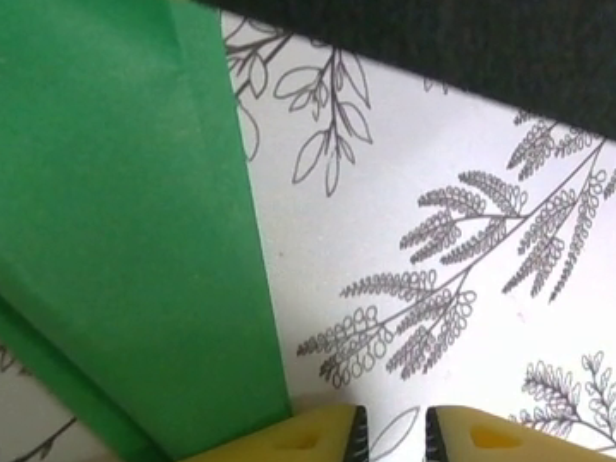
> distance from the surface at 105,47 to the surface at 318,435? In mm, please. A rough figure will do. Write numbers in words.
Fifty-one millimetres.
> distance from the surface at 410,217 to the surface at 289,443? In mm, please. A rough figure will do. Write numbers in words.
Thirty-eight millimetres.
> distance from the surface at 208,50 to the surface at 546,220? In mm, please. A rough figure will do. Write numbers in words.
Seventy-one millimetres.
> What's the camera depth reading for the surface at 289,443? In mm, please. A rough figure will do. Write numbers in words.
Eighty-one millimetres.
> What's the camera's distance to the surface at 91,375? In mm, please. A rough figure will do. Write numbers in words.
Seventy-eight millimetres.
